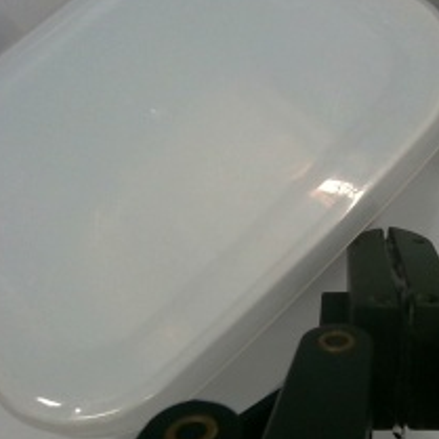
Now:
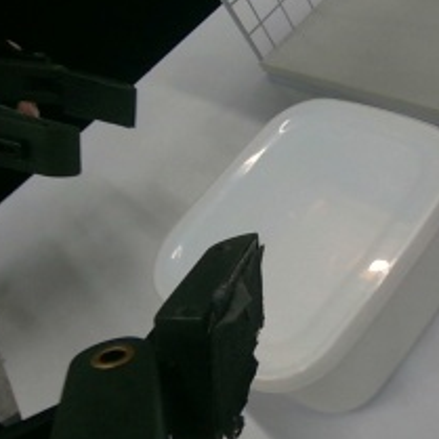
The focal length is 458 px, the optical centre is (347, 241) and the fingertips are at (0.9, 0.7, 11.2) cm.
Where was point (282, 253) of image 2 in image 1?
[121, 175]
